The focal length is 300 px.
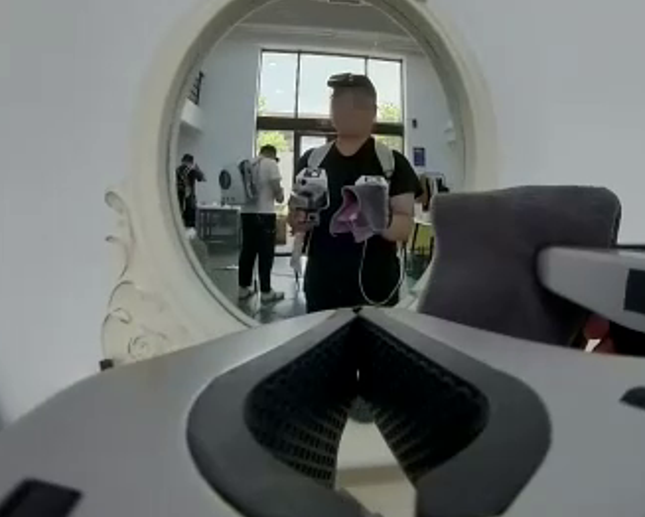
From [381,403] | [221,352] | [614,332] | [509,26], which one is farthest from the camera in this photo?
[509,26]

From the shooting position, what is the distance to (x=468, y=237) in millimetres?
181

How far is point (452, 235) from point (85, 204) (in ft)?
1.547

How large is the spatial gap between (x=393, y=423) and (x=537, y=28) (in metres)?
0.608

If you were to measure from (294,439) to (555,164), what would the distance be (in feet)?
1.774

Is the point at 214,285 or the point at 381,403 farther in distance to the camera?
the point at 214,285

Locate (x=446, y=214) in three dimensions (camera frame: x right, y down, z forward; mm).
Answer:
(83, -27, 187)

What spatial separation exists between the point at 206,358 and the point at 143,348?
16.60 inches

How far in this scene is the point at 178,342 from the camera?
428 mm

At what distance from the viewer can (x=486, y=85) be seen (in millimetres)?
360

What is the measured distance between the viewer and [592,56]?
34.6 cm

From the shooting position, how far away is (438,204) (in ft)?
0.621

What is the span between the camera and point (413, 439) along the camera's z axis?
3.66 inches

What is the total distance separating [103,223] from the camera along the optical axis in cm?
38.4

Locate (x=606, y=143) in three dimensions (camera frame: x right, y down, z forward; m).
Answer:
(0.540, -0.183, 0.391)

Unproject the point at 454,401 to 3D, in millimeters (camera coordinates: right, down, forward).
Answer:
(32, 37, 71)

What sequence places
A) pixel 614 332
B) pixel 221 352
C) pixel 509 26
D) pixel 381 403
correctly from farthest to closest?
pixel 509 26, pixel 614 332, pixel 381 403, pixel 221 352

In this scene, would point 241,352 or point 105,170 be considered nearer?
point 241,352

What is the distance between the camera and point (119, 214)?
1.246 feet

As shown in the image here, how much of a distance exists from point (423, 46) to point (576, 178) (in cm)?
36.5

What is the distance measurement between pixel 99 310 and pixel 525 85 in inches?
29.83

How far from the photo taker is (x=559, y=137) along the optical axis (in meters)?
0.385

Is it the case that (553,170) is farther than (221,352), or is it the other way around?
(553,170)
